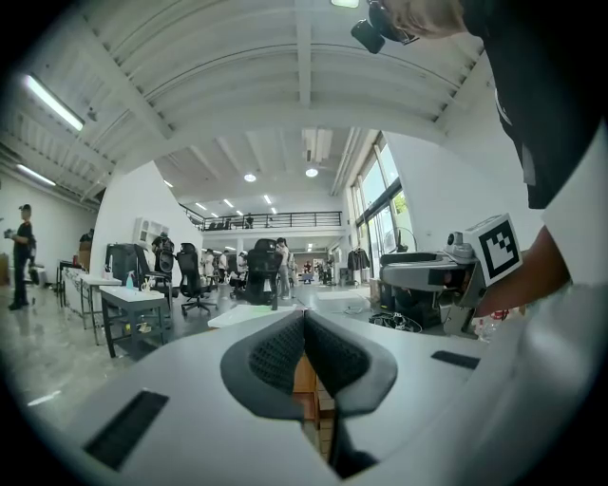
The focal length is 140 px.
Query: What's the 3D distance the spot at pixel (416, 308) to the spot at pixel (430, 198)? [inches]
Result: 72.6 in
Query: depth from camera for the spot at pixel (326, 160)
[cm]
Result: 617.7 cm
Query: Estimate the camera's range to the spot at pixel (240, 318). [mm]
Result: 781 mm
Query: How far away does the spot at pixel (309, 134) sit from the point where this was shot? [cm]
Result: 458.8 cm
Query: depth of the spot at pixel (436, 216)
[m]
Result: 1.872 m
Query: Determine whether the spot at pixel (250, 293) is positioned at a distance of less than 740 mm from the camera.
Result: No
